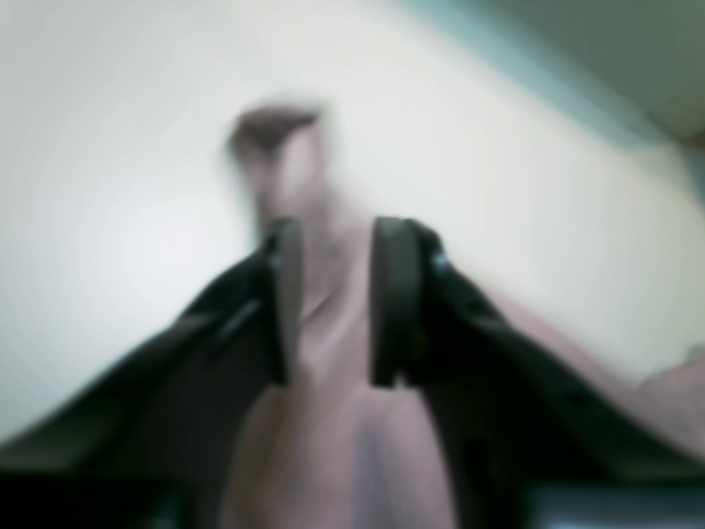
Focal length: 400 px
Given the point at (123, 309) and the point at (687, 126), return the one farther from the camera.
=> point at (687, 126)
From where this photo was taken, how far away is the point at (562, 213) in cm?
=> 39.2
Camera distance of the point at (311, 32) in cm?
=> 29.8
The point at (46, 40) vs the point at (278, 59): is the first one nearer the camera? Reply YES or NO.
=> YES
